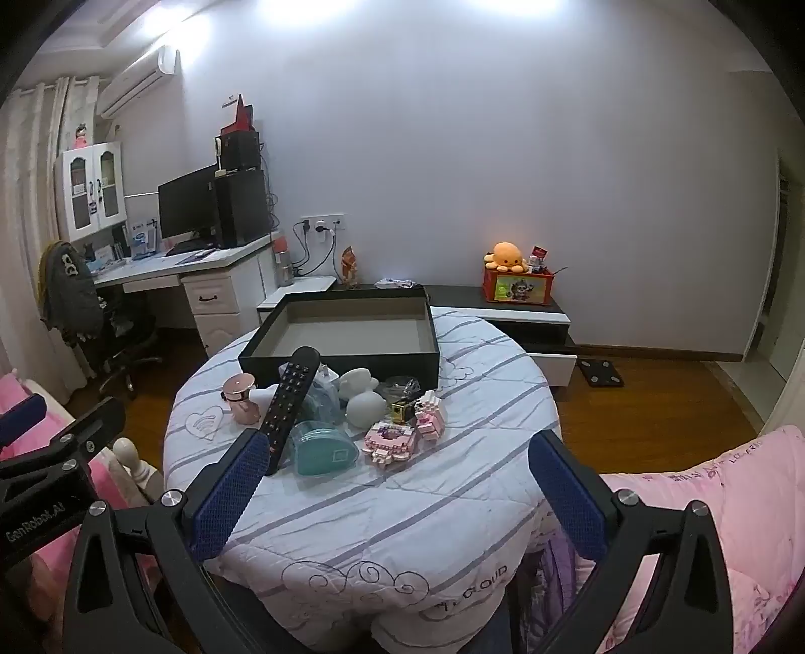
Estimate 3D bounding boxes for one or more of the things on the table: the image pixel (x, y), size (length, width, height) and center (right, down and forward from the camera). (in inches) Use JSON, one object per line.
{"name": "teal plastic container", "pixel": [320, 448], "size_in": [2.6, 1.4, 1.7], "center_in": [-3.2, 4.9, 11.5]}
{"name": "pink block toy", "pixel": [386, 442], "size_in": [2.1, 1.9, 0.8], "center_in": [-0.5, 4.9, 12.2]}
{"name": "pink block toy", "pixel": [430, 425], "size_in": [1.1, 0.7, 1.2], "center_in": [1.2, 4.4, 12.7]}

